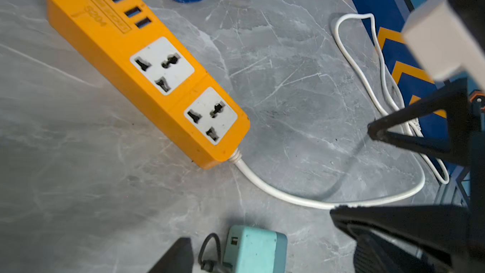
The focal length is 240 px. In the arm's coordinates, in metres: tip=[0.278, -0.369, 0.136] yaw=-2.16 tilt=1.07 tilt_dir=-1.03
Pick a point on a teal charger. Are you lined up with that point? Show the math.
Teal charger: pixel (256, 247)
Going straight down, the gripper lands at: (179, 243)
Gap right in the image ~ 0.051 m
Gap up in the image ~ -0.003 m
Image right, in the arm's axes = (cos(yaw), sin(yaw)) = (cos(-2.16), sin(-2.16)) = (-0.556, -0.831)
Image up, in the arm's axes = (-sin(yaw), cos(yaw)) = (0.831, -0.556)
Move = gap right * image right + gap up * image up = 0.051 * (-0.556, -0.831) + (-0.003) * (0.831, -0.556) = (-0.031, -0.041) m
New position = tip + move = (0.278, -0.369) + (-0.031, -0.041) = (0.247, -0.410) m
Distance to move = sqrt((-0.031)**2 + (-0.041)**2) = 0.051 m
Lined up (within 0.02 m)? 0.051 >= 0.02, so no
